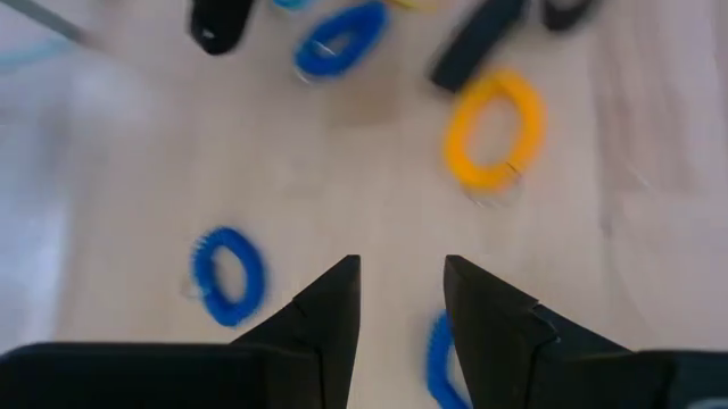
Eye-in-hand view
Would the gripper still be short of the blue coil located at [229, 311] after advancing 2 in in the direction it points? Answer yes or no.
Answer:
Yes.
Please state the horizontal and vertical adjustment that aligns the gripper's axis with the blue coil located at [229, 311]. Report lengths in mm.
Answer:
89 to the left; 71 down
